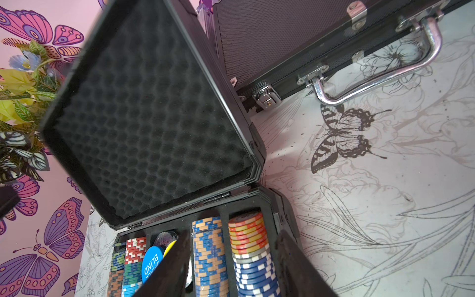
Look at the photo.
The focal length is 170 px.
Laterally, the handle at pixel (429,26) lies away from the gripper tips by 17 centimetres to the right.
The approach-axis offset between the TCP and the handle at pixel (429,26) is 11 centimetres.
